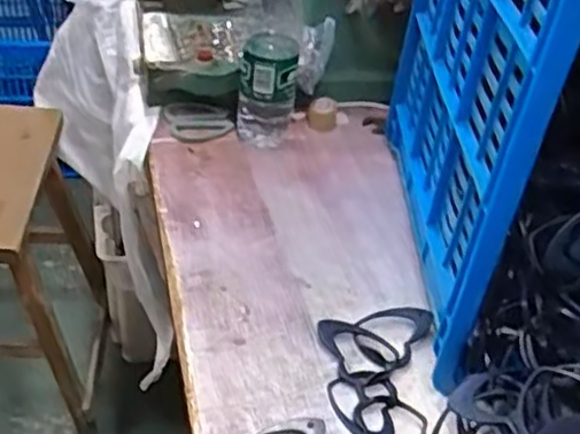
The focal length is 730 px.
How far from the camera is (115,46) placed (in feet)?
3.849

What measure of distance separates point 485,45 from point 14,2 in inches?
78.09

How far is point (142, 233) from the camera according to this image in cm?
95.6

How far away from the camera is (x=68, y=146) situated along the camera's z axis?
1.411 metres

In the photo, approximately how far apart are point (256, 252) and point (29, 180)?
569 millimetres

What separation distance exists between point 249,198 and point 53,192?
634 mm

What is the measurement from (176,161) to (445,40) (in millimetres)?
322

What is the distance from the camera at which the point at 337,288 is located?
2.274 feet

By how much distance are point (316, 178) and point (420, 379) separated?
11.66 inches

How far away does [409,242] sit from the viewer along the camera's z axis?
758 millimetres

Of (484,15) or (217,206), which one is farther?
(217,206)

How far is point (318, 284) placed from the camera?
700 mm

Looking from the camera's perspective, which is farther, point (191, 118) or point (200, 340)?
point (191, 118)

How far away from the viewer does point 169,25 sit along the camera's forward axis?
3.146 ft

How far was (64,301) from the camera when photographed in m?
1.625

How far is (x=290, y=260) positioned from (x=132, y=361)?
2.945 feet

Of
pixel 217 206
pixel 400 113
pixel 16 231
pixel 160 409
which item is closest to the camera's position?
pixel 217 206

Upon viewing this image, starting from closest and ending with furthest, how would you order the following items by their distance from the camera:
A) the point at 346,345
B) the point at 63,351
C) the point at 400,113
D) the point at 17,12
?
1. the point at 346,345
2. the point at 400,113
3. the point at 63,351
4. the point at 17,12

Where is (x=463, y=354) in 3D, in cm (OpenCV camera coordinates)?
(13.4, 10.6, 56.2)

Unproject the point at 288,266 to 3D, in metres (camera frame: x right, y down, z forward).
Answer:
(-0.001, 0.049, 0.707)

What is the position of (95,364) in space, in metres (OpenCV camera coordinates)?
(-0.372, 0.282, 1.372)

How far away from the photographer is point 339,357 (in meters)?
0.619

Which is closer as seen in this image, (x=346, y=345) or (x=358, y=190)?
(x=346, y=345)
